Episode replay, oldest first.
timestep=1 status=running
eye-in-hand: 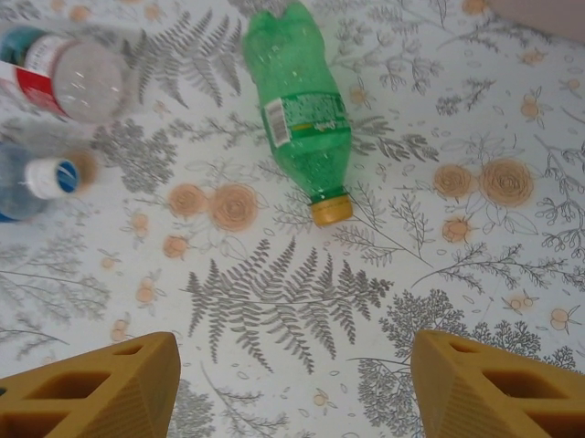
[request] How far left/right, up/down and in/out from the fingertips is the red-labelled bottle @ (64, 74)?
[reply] Left by 165 mm, up by 52 mm and forward by 206 mm.
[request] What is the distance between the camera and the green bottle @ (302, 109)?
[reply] 242 mm.
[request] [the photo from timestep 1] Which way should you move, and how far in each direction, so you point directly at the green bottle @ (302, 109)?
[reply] Right by 5 mm and up by 30 mm.
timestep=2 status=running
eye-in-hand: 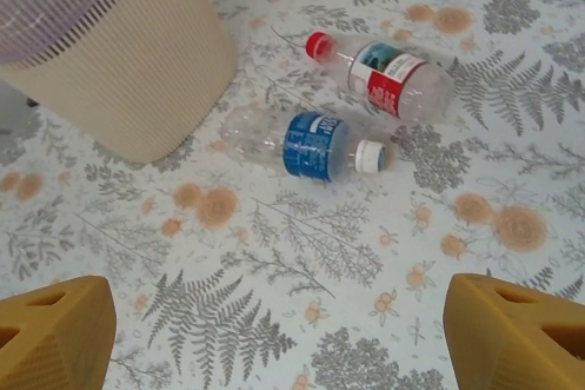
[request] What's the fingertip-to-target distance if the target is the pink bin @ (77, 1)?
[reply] 356 mm.
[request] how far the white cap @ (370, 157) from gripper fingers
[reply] 343 mm.
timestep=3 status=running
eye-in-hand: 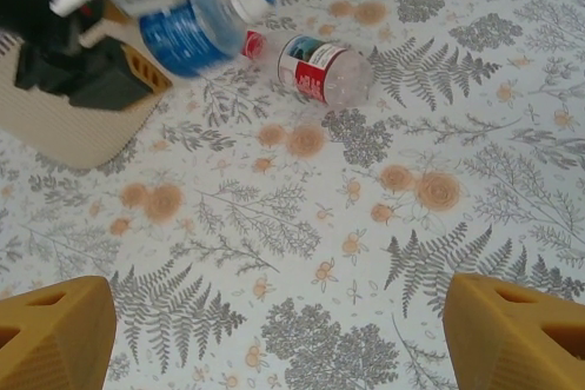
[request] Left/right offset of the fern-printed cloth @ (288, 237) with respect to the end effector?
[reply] Right by 10 mm.
